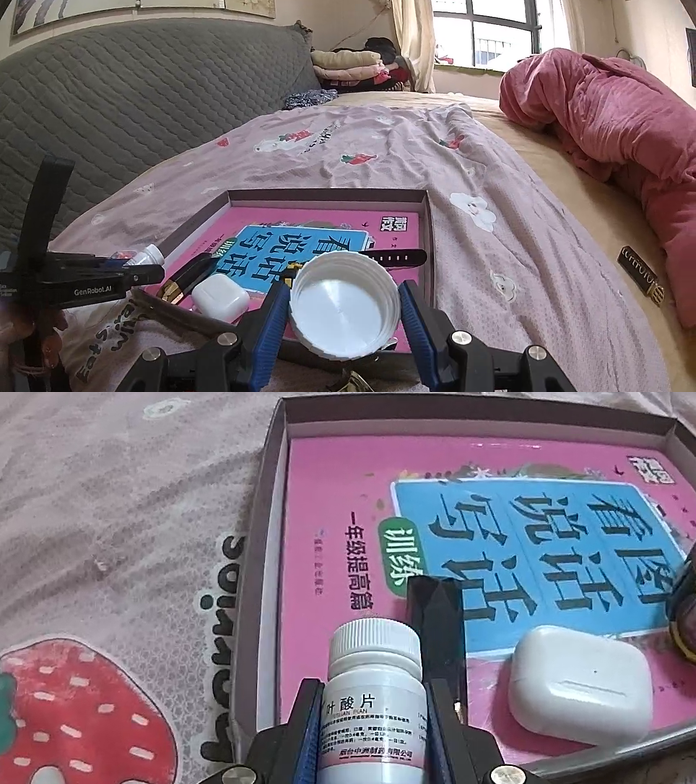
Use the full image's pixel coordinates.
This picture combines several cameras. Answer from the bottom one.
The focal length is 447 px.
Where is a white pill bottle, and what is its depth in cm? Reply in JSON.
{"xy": [374, 717], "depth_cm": 9.5}
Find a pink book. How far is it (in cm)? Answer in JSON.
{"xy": [328, 486], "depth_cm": 23.9}
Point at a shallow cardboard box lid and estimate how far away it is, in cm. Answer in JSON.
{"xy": [270, 516], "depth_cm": 20.5}
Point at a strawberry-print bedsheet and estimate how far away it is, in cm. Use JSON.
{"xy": [61, 443], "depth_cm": 25.4}
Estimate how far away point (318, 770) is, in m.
0.094
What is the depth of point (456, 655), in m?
0.153
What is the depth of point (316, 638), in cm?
17.7
